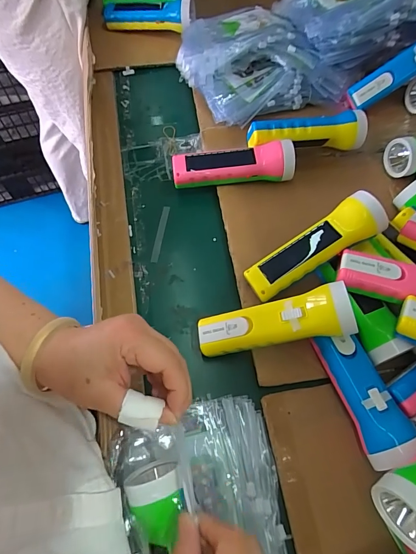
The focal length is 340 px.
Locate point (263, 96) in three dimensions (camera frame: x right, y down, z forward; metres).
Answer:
(0.082, -0.266, 0.504)

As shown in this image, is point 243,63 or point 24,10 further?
point 24,10

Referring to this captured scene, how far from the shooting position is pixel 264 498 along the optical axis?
0.32 m

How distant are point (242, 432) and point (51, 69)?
691 mm

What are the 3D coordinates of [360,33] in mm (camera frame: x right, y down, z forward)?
(216, -343, 482)

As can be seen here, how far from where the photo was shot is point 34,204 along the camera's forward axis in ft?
4.35

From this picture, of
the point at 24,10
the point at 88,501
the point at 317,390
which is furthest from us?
the point at 24,10

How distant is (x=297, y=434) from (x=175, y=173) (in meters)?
0.34

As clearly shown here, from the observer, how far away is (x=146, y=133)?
536 mm

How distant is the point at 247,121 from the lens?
50.9cm

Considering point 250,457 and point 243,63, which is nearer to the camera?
point 250,457

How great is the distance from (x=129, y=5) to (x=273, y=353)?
629mm

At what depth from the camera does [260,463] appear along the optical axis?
13.35 inches

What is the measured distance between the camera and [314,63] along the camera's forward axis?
0.50 metres

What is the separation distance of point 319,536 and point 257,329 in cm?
19.3

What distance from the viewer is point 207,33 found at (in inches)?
20.21

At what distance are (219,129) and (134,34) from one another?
27.0cm

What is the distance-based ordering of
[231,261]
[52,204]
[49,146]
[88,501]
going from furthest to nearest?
1. [52,204]
2. [49,146]
3. [231,261]
4. [88,501]

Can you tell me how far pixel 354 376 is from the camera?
340 mm

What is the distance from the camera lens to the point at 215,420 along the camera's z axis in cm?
36.0

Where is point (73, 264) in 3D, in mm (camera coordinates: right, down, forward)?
(-597, -57, 1521)

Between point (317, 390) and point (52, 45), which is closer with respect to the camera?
point (317, 390)

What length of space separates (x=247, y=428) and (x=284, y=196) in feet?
1.04
